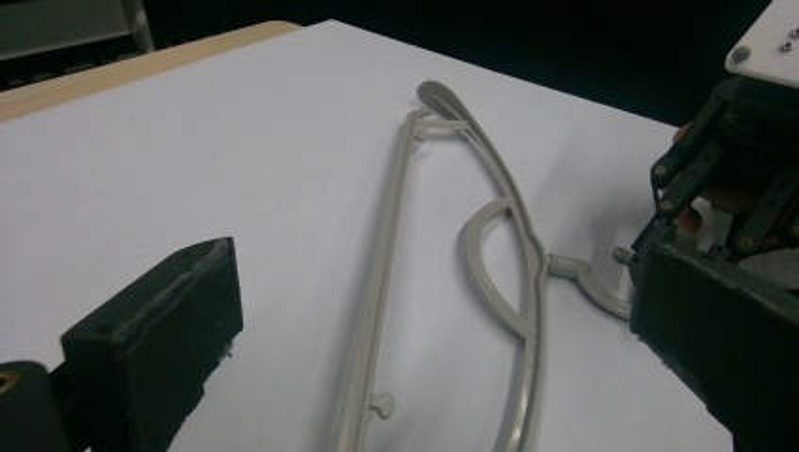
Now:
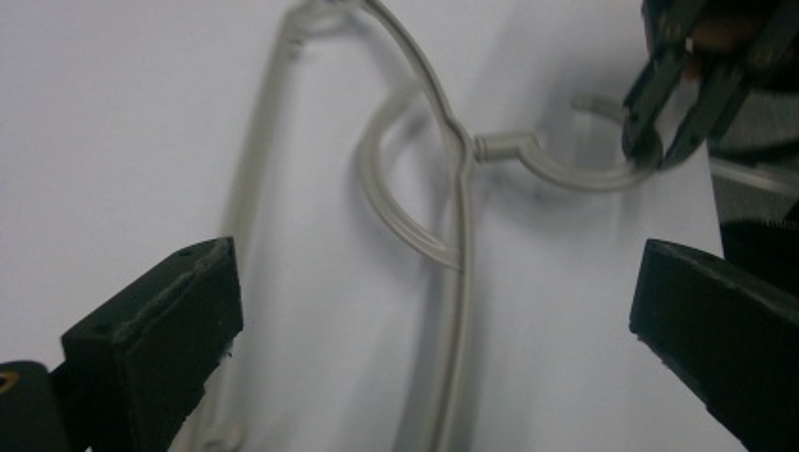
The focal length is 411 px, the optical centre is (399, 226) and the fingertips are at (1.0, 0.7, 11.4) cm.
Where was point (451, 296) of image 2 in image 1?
[531, 362]
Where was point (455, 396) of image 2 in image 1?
[532, 426]
